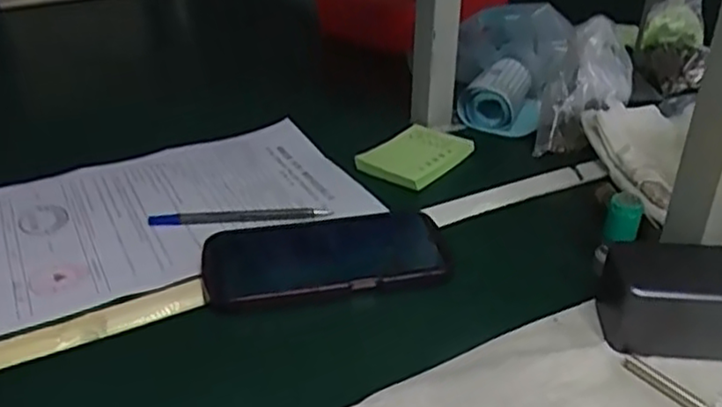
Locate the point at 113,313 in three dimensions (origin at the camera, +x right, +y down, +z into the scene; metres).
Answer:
(-0.164, 0.073, 0.459)

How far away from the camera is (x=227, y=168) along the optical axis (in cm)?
64.4

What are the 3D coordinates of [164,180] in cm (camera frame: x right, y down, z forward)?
(-17.5, -2.1, 61.8)

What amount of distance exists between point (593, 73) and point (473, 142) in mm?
126

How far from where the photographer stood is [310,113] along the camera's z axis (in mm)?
1254

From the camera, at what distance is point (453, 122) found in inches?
28.00

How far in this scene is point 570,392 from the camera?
1.271 ft

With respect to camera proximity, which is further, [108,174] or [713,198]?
[108,174]

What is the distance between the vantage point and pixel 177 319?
1.480 feet

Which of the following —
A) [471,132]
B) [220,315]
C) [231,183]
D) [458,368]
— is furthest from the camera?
[471,132]

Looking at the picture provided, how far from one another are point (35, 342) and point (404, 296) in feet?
0.78

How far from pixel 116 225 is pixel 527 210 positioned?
333 mm

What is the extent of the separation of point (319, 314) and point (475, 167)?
231 mm

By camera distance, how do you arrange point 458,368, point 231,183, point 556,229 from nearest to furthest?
point 458,368 → point 556,229 → point 231,183

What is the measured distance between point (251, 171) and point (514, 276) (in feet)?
0.86

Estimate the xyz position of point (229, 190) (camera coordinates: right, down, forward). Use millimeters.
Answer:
(-116, -11, 612)

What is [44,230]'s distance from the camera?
551 mm

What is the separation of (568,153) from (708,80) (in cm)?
24.5

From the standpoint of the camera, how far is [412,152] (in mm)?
629

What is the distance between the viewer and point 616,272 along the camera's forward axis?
0.44 metres

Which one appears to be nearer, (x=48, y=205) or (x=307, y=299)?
(x=307, y=299)

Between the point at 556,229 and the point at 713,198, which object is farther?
the point at 556,229

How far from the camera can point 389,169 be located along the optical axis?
60.6 cm
